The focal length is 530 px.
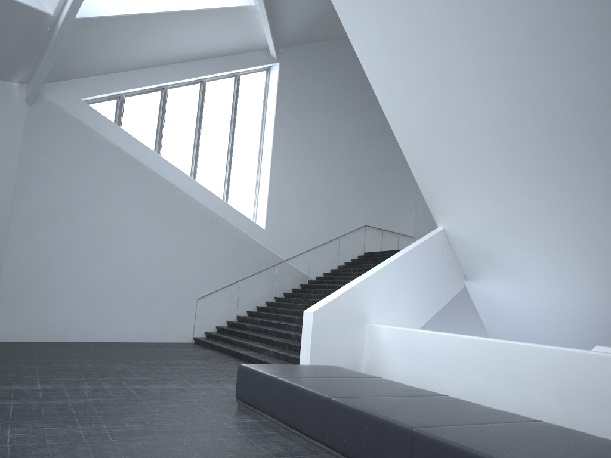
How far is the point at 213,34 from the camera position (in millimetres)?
15327

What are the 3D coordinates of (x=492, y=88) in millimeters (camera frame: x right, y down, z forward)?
(3198, -2402, 9046)

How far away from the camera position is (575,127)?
830cm

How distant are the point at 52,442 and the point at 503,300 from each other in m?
12.8

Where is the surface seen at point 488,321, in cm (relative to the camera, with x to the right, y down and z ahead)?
(582, 294, 1679)

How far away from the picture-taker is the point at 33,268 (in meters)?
12.5

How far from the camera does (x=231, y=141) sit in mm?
17377

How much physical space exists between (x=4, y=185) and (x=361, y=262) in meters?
11.7

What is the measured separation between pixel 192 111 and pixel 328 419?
13376 mm

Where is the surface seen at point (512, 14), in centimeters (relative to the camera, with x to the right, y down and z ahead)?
(299, -310, 764)

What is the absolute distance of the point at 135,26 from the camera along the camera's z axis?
13.0 meters

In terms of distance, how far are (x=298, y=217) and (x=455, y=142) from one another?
8.45m

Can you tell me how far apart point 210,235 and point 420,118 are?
24.8 feet

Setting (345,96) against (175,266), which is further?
(345,96)

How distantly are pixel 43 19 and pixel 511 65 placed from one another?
925cm

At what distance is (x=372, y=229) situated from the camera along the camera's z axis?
2150cm

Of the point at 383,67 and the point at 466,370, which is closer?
the point at 466,370

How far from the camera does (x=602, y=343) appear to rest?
40.9ft

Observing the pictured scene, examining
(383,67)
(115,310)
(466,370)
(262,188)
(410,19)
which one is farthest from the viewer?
(262,188)

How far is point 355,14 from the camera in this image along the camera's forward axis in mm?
10407

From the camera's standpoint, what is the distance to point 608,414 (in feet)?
20.9

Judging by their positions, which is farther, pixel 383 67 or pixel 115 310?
pixel 115 310

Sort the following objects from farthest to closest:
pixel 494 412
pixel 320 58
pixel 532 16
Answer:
1. pixel 320 58
2. pixel 532 16
3. pixel 494 412
